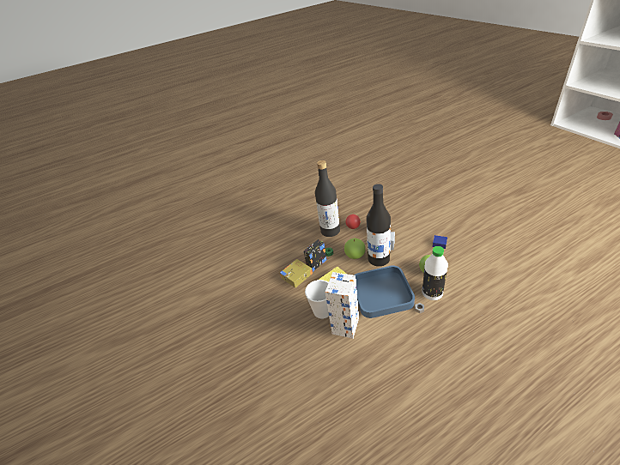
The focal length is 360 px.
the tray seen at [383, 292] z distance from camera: 1138 millimeters.
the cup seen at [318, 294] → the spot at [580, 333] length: 724 millimeters.
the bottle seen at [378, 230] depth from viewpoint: 1122 millimeters.
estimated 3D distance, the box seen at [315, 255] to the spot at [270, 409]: 502 millimeters.
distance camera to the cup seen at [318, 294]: 1115 millimeters.
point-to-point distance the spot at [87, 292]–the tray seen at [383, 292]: 1061 millimeters.
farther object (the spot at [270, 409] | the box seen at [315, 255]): The box seen at [315, 255].
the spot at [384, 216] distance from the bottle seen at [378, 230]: 49 millimeters.
